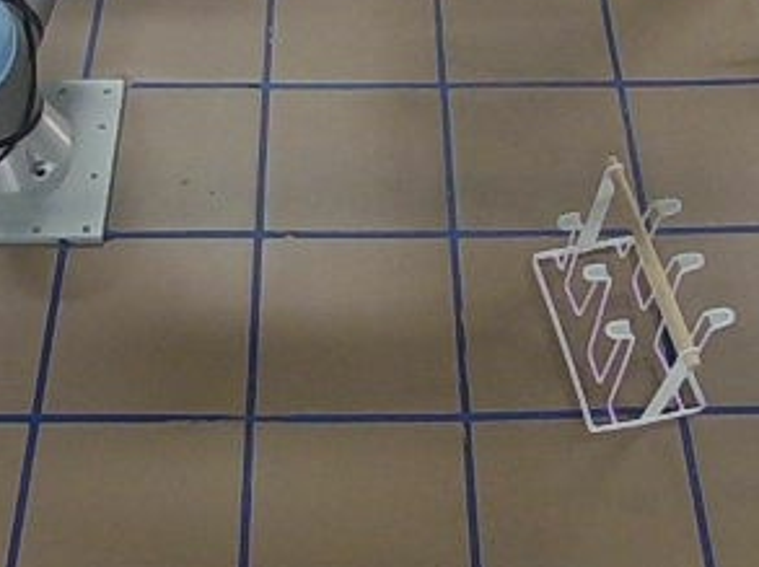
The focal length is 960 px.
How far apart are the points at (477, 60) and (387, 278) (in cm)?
36.7
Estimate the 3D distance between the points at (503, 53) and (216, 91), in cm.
40.1
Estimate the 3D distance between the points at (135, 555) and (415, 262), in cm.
46.2
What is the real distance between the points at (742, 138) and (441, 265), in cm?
44.6
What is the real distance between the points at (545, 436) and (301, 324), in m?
0.304
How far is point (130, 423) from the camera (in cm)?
106.1
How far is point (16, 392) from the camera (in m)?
1.082
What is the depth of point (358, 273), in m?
1.153
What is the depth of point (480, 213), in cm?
119.4
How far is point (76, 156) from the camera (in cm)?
121.2
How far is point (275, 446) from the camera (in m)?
1.050
